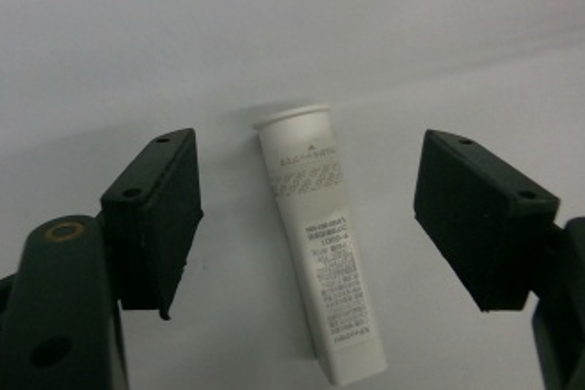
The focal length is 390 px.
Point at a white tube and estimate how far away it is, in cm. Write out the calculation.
Pixel: (317, 250)
Opposite edges: (291, 254), (355, 237)
Apparent size = √((355 − 291)² + (254 − 237)²) = 66 px
True size ≈ 2.1 cm
Depth = focal length × true size / apparent size = 390 × 2.1 / 66 = 12.4 cm
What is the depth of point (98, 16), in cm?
13.5
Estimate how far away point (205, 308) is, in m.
0.135
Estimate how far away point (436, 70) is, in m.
0.157
